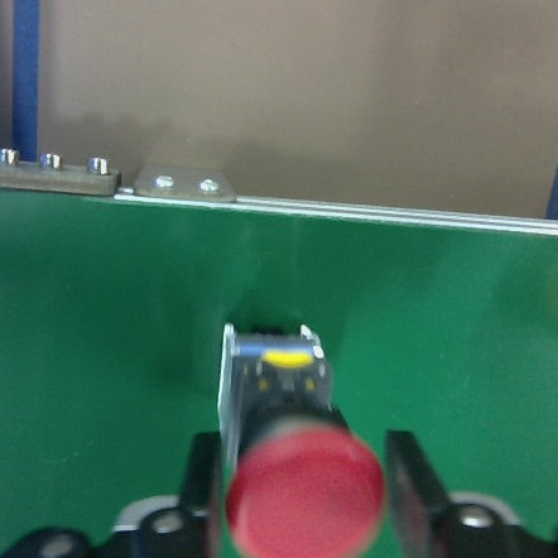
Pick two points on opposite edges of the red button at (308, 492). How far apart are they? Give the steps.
Real span: about 3.9 cm
Opposite edges: (229, 492), (384, 492)
Span in pixels = 384 - 229 = 155 px
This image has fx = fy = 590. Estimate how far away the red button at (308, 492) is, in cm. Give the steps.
Distance from the camera = focal length * real span / span in pixels = 590 * 3.9 / 155 = 14.8 cm
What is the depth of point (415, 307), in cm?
20.8
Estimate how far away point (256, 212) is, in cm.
19.2
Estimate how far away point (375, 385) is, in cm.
21.4
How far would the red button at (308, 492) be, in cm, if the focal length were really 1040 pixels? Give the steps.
Distance from the camera = focal length * real span / span in pixels = 1040 * 3.9 / 155 = 26.2 cm
